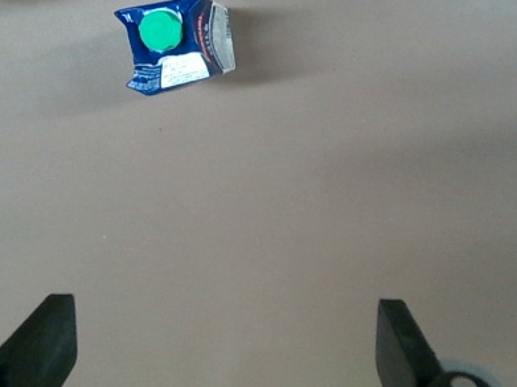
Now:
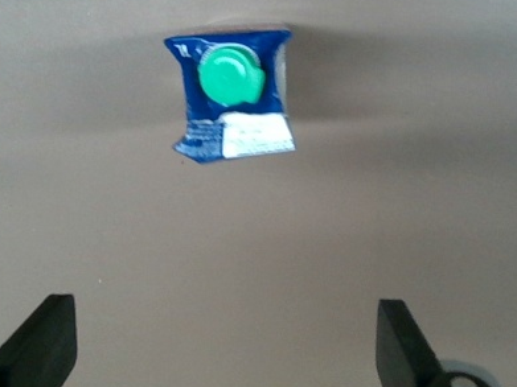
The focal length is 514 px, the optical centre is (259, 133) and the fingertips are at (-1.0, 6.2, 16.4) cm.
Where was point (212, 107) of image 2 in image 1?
[151, 55]
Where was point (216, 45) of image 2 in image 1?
[149, 11]
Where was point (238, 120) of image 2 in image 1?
[170, 61]
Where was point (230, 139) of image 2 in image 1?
[165, 75]
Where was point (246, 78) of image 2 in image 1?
[171, 30]
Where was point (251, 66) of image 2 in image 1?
[173, 21]
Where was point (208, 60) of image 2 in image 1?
[144, 21]
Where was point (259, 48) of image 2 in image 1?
[180, 9]
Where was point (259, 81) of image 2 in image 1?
[179, 30]
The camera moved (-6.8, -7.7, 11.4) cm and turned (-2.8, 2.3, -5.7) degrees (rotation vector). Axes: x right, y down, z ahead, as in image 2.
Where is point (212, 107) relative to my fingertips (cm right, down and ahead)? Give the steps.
Match in image 1: (151, 55)
Lens distortion: small
Corrected for the turn = (151, 55) rotated by (2.8, -2.3, 5.7) degrees = (138, 17)
Shift in y = 17 − 107 = -90 px
Pixels from centre = 17 − 133 = -116 px
Depth = (focal length × move down − pixels from centre × move ahead) ÷ shift = (514 × (-7.7) − (-116) × 11.4) ÷ (-90) = (-3957.8 − (-1322.4)) ÷ (-90) = -2635.4 ÷ (-90) = 29.3 cm
Right of the camera = (x − centre x) × depth ÷ focal length = (212 − 259) × 29.3 ÷ 514 = -2.7 cm
Down from the camera = (y − centre y) × depth ÷ focal length = (107 − 133) × 29.3 ÷ 514 = -1.5 cm
From the fingertips = (right, down, depth) − fingertips = (-2.7, -1.5, 29.3) − (-1.0, 6.2, 16.4) = (-1.7, -7.7, 12.9) cm
Would the fingertips close on that exact spot? no
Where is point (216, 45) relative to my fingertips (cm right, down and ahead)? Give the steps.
Match in image 1: (149, 11)
Lens distortion: small
Corrected for the turn = (149, 11) rotated by (2.8, -2.3, 5.7) degrees = (140, -29)
Shift in x = 140 − 216 = -76 px
Pixels from centre = 140 − 259 = -119 px
Depth = (focal length × move right − pixels from centre × move ahead) ÷ shift = (514 × (-6.8) − (-119) × 11.4) ÷ (-76) = (-3495.2 − (-1356.6)) ÷ (-76) = -2138.6 ÷ (-76) = 28.1 cm
Right of the camera = (x − centre x) × depth ÷ focal length = (216 − 259) × 28.1 ÷ 514 = -2.4 cm
Down from the camera = (y − centre y) × depth ÷ focal length = (45 − 133) × 28.1 ÷ 514 = -4.8 cm
From the fingertips = (right, down, depth) − fingertips = (-2.4, -4.8, 28.1) − (-1.0, 6.2, 16.4) = (-1.4, -11.0, 11.7) cm
Would the fingertips close on that exact spot? no
